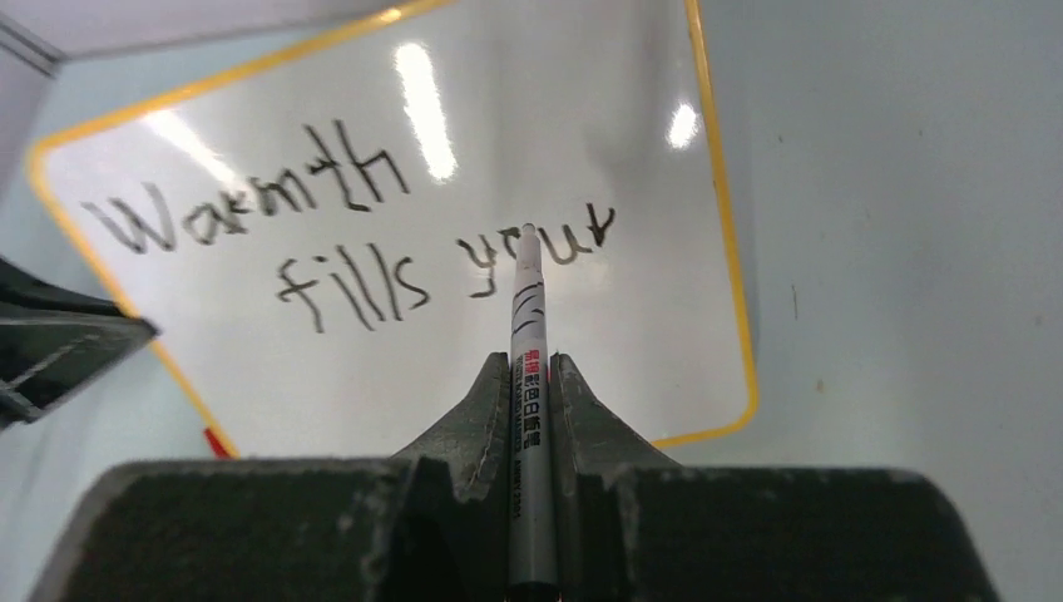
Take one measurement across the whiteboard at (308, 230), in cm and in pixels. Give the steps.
Real size ≈ 35.5 cm
Opposite edges: (71, 238), (729, 216)
Size in pixels = sqrt((729 - 71)^2 + (238 - 216)^2) = 658 px
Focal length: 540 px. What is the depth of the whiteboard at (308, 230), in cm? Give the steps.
Distance = focal length * real size / size in pixels = 540 * 35.5 / 658 = 29.1 cm
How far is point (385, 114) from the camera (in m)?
0.256
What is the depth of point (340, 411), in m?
0.341
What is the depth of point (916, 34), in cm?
40.5
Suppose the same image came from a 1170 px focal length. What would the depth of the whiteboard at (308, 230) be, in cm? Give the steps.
Distance = focal length * real size / size in pixels = 1170 * 35.5 / 658 = 63.1 cm
